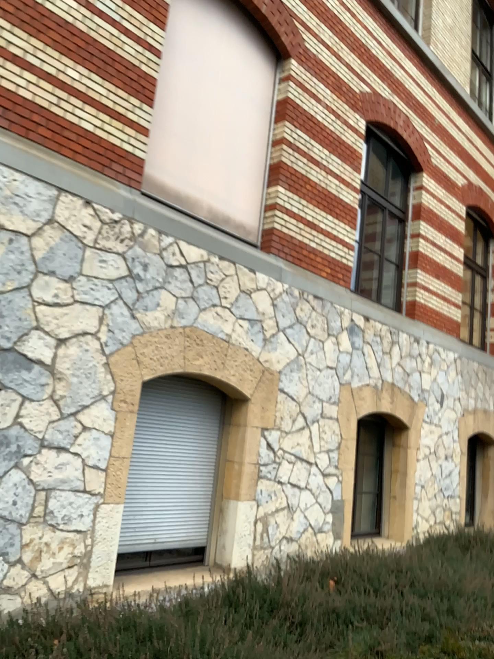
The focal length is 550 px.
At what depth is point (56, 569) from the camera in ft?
12.7

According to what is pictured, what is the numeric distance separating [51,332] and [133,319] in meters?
0.77

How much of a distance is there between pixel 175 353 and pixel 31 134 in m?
2.05

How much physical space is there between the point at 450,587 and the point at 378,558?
669mm

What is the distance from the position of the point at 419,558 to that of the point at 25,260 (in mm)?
3898

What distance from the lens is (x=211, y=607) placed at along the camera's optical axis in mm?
3084

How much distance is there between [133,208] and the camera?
4629 mm

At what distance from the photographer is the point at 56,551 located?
3.90 metres

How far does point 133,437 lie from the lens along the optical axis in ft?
15.7

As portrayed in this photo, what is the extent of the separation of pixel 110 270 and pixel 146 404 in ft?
4.09

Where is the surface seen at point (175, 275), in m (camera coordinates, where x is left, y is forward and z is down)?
(0.63, 4.87, -0.41)

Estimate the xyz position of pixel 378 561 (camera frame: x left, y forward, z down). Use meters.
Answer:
(-1.06, 4.42, 1.92)

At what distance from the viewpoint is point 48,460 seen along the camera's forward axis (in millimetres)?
3908

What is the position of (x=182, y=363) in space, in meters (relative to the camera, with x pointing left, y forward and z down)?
(0.55, 4.81, 0.35)

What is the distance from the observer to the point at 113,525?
4309 millimetres

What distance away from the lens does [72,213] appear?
13.7ft

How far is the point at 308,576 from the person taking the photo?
12.3ft

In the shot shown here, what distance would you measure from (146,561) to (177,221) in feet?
10.0
